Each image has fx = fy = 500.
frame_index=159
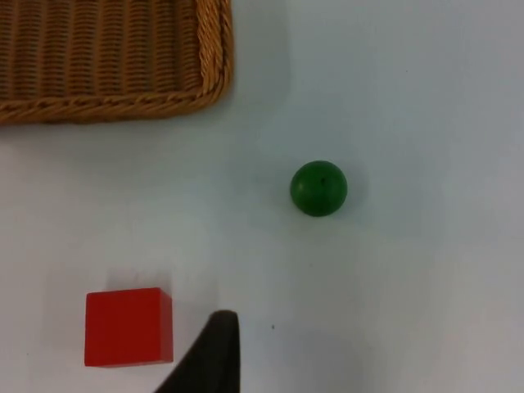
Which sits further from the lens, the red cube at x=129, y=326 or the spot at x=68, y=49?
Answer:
spot at x=68, y=49
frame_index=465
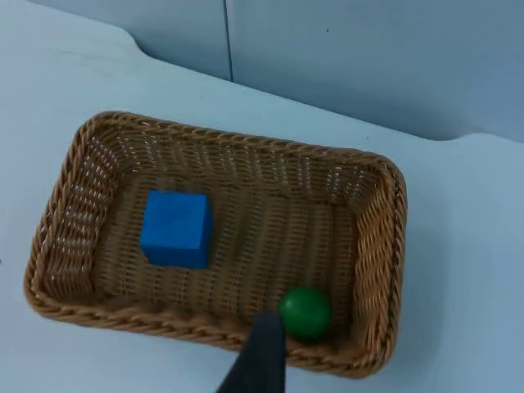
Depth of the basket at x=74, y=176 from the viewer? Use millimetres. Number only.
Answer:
434
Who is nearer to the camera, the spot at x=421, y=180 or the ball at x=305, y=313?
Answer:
ball at x=305, y=313
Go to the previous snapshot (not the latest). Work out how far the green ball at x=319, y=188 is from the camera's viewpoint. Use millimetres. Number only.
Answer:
378
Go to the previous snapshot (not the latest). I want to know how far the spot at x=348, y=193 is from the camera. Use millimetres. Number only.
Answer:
414
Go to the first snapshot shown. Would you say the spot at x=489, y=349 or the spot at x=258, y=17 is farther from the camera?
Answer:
spot at x=258, y=17
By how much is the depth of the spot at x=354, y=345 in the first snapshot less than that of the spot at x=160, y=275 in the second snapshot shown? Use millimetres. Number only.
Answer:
74
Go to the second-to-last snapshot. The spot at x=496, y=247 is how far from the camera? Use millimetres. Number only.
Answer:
397
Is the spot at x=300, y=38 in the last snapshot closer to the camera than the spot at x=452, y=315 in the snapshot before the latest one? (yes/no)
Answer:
No
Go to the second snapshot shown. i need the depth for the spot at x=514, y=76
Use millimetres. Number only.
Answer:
451
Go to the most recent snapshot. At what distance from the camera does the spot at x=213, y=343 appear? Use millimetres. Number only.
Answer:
375
